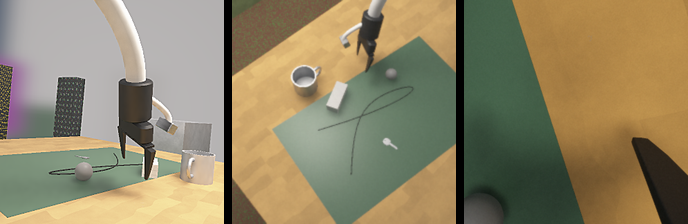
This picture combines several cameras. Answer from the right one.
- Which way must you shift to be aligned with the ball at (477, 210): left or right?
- left
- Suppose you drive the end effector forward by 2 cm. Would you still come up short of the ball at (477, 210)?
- no
